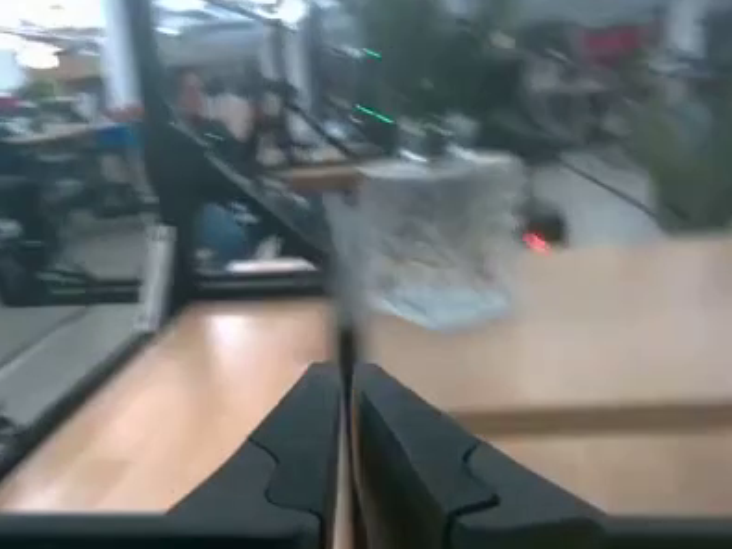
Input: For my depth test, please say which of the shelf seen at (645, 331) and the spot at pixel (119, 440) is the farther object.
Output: The spot at pixel (119, 440)
